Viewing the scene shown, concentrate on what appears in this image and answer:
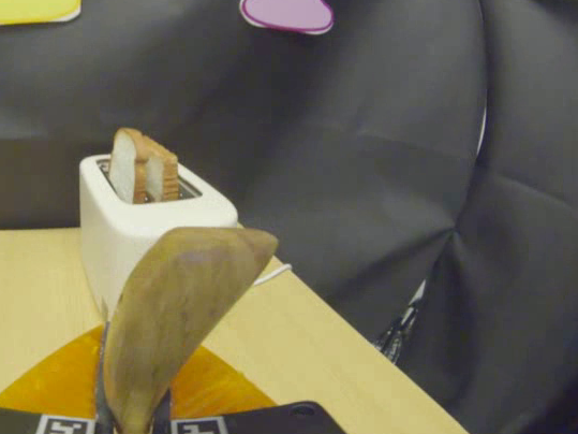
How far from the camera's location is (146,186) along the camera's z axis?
0.322 m

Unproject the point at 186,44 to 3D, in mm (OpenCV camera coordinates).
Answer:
(-108, -243, 381)

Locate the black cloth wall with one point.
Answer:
(112, 90)

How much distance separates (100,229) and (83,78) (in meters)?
0.231

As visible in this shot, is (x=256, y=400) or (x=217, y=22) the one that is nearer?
(x=256, y=400)

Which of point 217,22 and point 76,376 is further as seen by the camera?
point 217,22

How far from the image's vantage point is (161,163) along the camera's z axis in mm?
317

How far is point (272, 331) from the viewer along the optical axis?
1.202 feet

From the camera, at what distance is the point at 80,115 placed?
1.201 feet

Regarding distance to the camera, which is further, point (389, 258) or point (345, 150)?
point (389, 258)

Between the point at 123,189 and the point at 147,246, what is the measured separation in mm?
112

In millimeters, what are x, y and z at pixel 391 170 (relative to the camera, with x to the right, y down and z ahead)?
(188, -85, 604)

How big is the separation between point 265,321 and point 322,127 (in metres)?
0.330

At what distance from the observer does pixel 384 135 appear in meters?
0.578

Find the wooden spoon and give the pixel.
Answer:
(172,318)

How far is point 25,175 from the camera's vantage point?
370 millimetres

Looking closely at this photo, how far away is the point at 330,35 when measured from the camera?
0.461 meters

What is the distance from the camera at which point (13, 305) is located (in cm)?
28.2

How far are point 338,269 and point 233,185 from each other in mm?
262

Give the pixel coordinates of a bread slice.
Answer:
(142, 168)
